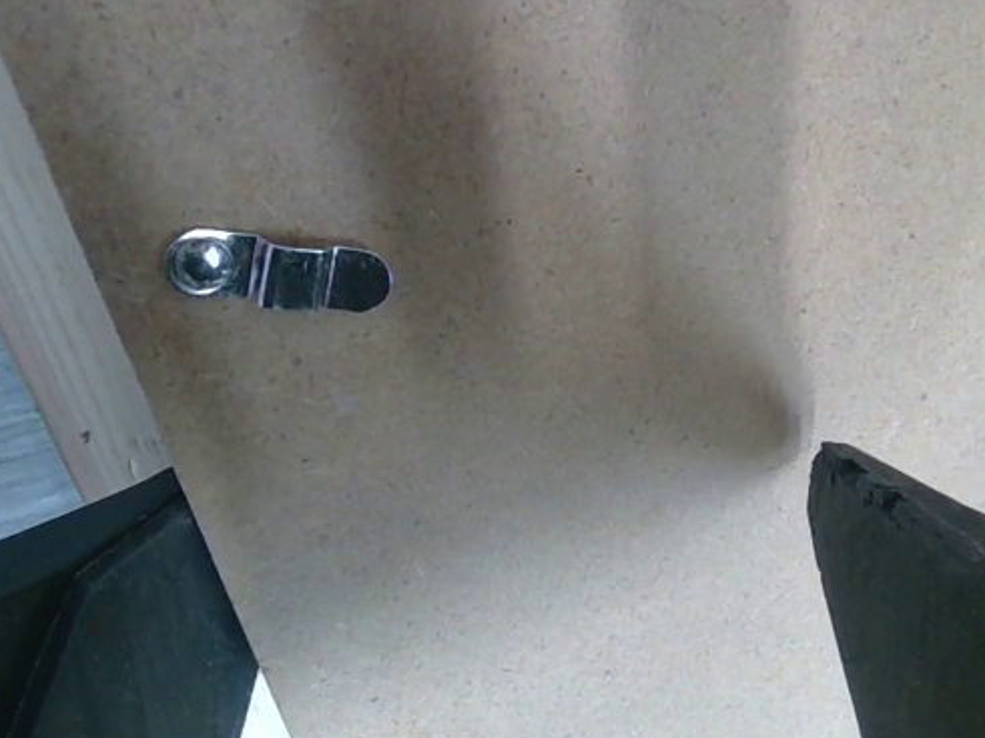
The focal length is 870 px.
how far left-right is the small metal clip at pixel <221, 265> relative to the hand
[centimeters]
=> left 3.9
